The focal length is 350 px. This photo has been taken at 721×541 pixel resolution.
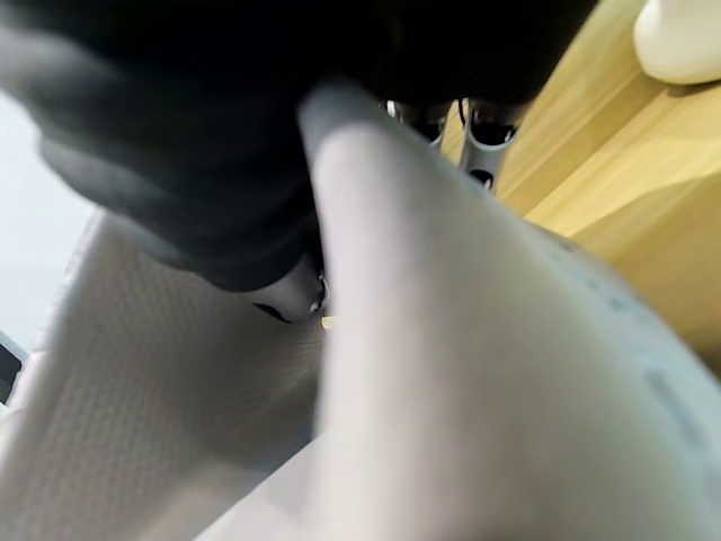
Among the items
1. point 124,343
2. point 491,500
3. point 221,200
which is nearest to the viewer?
point 491,500

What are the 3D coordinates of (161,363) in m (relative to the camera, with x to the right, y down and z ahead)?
(-0.040, 0.016, 0.074)

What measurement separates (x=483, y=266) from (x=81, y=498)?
0.281 ft

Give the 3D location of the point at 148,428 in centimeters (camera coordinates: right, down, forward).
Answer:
(-3.3, 2.3, 5.7)

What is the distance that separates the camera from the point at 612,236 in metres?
0.149

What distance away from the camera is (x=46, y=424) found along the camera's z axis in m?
0.066

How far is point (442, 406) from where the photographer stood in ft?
0.105

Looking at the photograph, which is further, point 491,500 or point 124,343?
point 124,343

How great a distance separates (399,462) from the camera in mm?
31

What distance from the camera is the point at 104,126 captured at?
0.043m

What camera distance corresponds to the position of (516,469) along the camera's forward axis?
0.098 ft

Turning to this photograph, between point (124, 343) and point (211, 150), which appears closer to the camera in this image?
point (211, 150)

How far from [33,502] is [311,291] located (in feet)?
0.219

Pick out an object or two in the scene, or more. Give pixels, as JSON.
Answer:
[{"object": "grey slipper", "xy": [452, 372]}]

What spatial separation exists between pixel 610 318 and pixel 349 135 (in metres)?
0.046

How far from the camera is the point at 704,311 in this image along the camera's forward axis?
0.091 metres

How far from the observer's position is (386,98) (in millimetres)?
78

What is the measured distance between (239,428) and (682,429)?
0.215ft
